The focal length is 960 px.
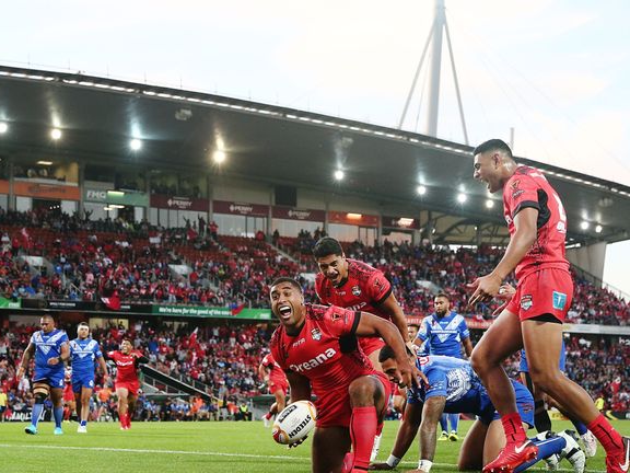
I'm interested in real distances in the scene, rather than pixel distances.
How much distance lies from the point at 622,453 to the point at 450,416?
12.9 meters

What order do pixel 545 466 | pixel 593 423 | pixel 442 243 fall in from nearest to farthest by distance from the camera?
1. pixel 593 423
2. pixel 545 466
3. pixel 442 243

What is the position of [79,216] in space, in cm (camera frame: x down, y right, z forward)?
(-111, -1293, 5273)

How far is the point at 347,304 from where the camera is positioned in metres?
11.5

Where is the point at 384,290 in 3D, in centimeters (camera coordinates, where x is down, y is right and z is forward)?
(63, 81, 1123)

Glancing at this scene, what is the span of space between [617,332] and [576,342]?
270 cm

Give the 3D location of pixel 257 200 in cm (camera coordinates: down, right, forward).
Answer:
(-219, -353, 5925)

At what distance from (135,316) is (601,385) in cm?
2764

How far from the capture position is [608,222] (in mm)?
67941

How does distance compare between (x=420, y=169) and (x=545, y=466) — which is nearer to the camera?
(x=545, y=466)

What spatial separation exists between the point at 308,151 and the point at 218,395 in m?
15.6

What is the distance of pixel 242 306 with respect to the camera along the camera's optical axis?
1924 inches

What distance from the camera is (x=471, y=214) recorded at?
2632 inches

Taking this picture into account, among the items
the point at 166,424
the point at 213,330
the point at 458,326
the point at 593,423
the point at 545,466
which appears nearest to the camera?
the point at 593,423

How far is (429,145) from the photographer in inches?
2052

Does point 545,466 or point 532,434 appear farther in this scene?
point 532,434

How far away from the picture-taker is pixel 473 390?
10195mm

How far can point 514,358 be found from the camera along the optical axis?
53.9 meters

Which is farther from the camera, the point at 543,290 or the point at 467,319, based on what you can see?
the point at 467,319

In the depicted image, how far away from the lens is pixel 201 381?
143 ft

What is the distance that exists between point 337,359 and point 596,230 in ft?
214

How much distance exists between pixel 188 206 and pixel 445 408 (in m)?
47.2

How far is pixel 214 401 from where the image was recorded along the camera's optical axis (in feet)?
139
